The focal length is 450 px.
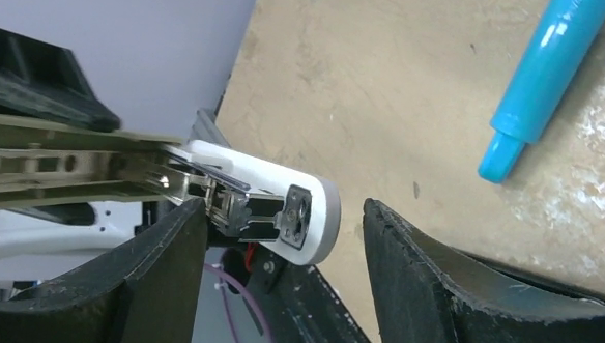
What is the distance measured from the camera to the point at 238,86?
0.705 m

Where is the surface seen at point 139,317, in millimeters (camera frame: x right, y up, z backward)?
(-29, -26, -81)

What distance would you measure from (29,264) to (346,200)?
0.615 metres

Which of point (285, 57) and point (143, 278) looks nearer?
point (143, 278)

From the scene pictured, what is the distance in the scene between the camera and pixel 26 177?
137mm

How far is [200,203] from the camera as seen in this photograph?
0.135 meters

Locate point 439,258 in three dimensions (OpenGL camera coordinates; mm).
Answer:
(28, -18, -94)

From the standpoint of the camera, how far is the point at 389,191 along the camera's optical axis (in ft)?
1.368

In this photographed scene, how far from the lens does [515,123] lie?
29.2 centimetres

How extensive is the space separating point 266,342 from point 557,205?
37.0 cm

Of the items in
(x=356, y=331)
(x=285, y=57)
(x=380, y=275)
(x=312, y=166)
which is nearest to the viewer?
(x=380, y=275)

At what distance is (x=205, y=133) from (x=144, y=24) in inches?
7.96

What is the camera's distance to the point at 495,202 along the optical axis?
0.329 m

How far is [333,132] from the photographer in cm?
49.3

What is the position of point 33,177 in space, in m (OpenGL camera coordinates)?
(-0.085, -0.002, -0.139)

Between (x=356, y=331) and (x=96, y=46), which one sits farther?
(x=96, y=46)

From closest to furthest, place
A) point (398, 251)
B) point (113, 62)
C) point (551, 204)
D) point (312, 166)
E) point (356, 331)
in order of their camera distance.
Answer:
point (398, 251), point (551, 204), point (356, 331), point (312, 166), point (113, 62)

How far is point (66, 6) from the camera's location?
61.5 cm

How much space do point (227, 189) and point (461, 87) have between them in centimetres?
27.6

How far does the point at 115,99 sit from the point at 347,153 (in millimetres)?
441

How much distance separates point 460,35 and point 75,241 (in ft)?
1.452

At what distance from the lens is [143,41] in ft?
2.260

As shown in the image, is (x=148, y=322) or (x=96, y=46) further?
(x=96, y=46)
